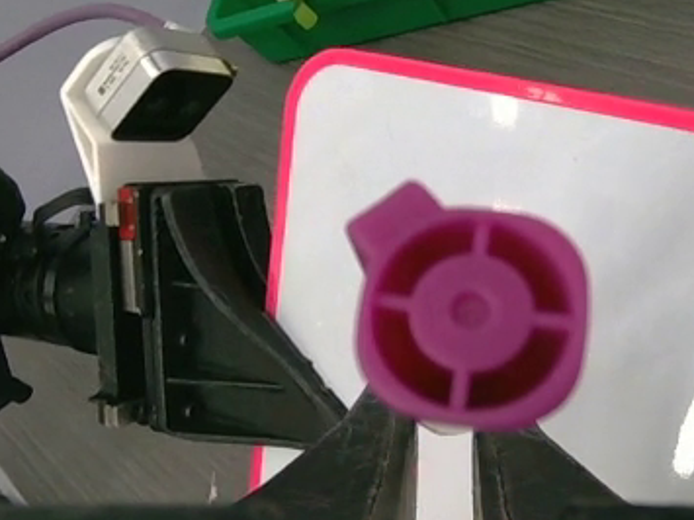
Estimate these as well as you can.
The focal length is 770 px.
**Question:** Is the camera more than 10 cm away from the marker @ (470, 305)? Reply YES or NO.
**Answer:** NO

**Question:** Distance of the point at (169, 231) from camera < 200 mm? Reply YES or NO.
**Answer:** NO

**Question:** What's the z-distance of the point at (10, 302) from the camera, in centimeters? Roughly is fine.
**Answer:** About 35 cm

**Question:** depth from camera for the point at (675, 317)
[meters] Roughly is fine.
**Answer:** About 0.22 m

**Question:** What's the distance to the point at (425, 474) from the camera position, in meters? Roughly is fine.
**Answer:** About 0.30 m

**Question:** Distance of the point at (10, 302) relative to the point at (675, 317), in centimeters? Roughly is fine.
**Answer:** About 28 cm

